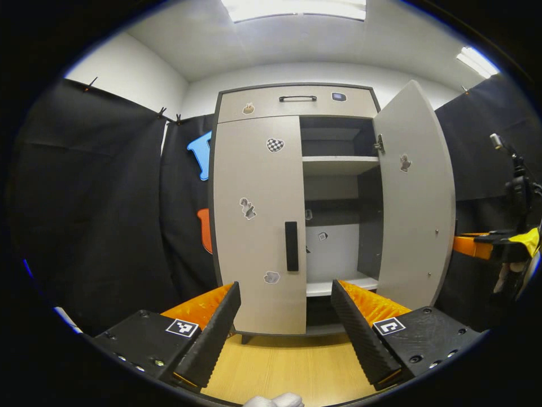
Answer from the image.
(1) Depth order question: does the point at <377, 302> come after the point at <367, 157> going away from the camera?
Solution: no
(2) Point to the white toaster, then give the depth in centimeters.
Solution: no white toaster in this image
